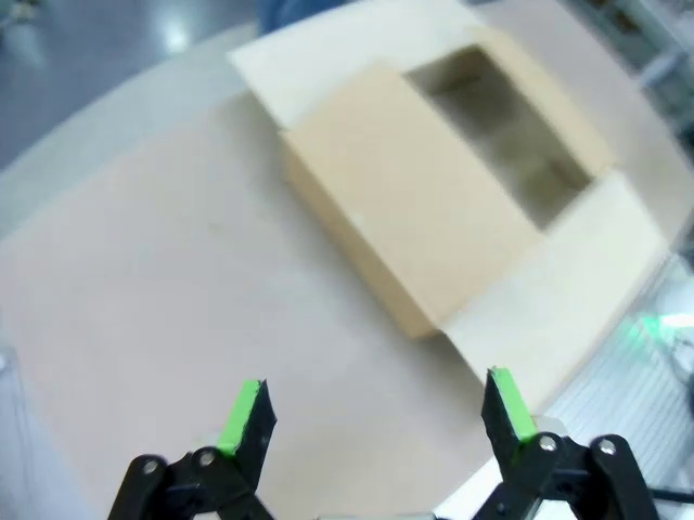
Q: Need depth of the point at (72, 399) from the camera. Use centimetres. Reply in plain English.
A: Looking through the camera, the point at (72, 399) is about 37 cm away.
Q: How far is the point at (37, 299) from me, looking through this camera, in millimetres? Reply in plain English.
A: The point at (37, 299) appears at a camera distance of 400 mm.
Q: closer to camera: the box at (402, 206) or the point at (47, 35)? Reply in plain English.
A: In the comparison between the box at (402, 206) and the point at (47, 35), the closer to the camera is the box at (402, 206).
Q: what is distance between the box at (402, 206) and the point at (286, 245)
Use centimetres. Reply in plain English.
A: The real-world distance between the box at (402, 206) and the point at (286, 245) is approximately 16 cm.
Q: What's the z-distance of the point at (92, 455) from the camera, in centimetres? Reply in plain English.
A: Relative to the camera, the point at (92, 455) sits at a depth of 36 cm.
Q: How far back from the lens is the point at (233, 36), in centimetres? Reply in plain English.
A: The camera is separated from the point at (233, 36) by 157 cm.
